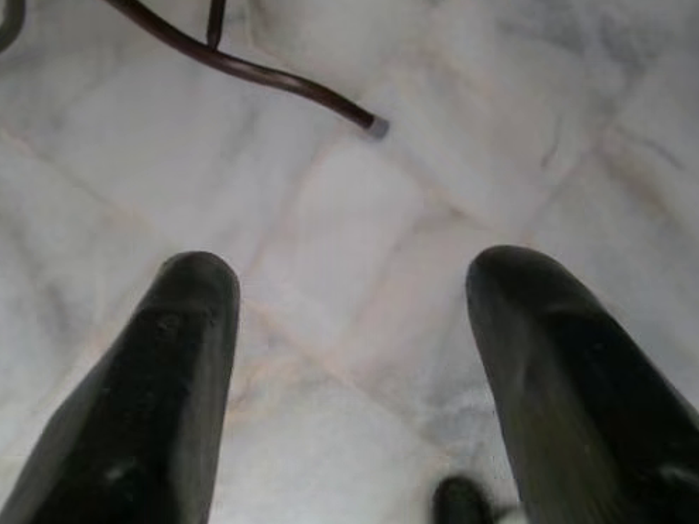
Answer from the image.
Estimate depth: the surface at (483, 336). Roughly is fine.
about 11 cm
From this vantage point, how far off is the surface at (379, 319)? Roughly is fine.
about 69 cm
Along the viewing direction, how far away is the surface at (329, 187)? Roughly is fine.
about 73 cm
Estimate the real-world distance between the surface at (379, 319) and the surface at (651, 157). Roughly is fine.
about 40 cm
